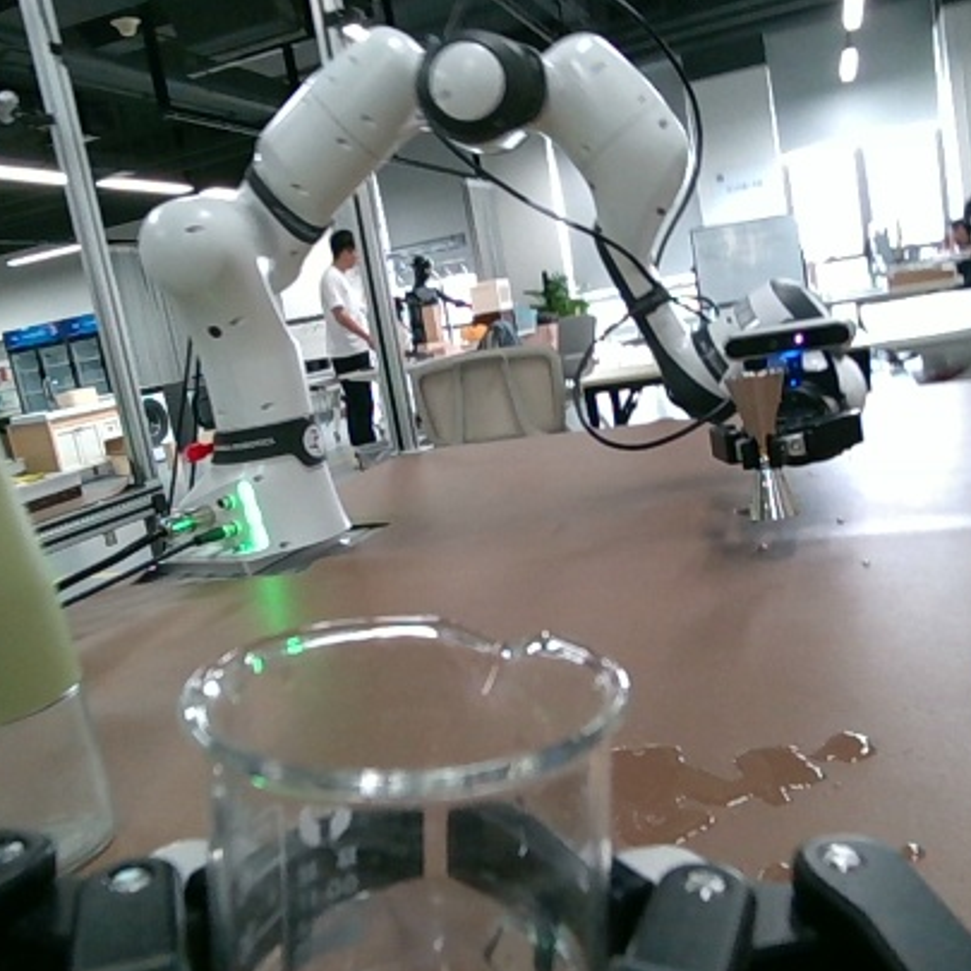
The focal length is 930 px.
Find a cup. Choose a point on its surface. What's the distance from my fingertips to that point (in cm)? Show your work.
Where the fingertips would meet: at (448, 797), depth ≈ 16.4 cm
Cup: at (411, 873), depth ≈ 10.4 cm
Forward = object depth − fingertip depth = 10.4 − 16.4 = -6.0 cm
Right of the fingertips ≈ 0.0 cm
Down from the fingertips ≈ -1.3 cm
Total distance = √(forward² + right² + down²) = √((-6.0)² + 0.0² + (-1.3)²) = 6.1 cm
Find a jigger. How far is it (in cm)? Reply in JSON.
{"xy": [756, 389], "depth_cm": 75.6}
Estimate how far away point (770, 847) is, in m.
0.37
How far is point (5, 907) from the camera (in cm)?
9.9
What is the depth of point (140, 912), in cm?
10.5
